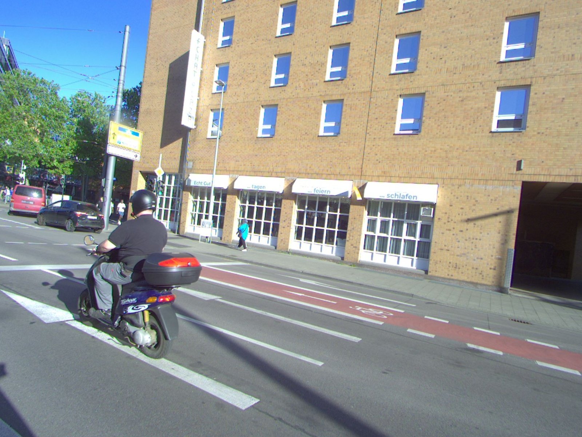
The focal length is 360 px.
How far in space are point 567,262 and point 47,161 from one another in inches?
2586

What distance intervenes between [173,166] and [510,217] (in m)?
19.3

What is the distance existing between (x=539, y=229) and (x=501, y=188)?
16.8 meters

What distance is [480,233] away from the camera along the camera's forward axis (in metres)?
15.0

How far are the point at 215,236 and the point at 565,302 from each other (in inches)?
672

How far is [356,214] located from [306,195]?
2.76 metres

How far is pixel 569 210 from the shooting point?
71.3 feet

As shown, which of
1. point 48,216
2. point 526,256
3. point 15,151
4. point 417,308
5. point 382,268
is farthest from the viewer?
point 15,151

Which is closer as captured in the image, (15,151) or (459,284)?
(459,284)

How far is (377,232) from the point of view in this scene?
56.6 ft

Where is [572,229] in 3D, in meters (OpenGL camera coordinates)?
(20.25, -0.76, -26.79)

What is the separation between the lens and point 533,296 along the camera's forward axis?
14.1 metres

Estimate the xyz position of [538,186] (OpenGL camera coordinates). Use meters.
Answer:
(10.43, 1.30, -15.70)

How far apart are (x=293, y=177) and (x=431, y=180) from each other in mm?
6891

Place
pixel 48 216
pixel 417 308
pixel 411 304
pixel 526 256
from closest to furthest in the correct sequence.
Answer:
pixel 417 308
pixel 411 304
pixel 48 216
pixel 526 256

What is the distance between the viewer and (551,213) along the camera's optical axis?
2477 centimetres

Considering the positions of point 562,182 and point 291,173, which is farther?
point 291,173

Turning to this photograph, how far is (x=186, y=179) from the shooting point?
23.2 meters

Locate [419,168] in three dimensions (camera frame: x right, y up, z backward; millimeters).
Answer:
(5727, 2128, -16322)

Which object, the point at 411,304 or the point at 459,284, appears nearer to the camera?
the point at 411,304

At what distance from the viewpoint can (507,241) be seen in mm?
14516

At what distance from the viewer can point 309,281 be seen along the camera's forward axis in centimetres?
1184

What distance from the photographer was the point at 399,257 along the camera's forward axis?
54.7 ft
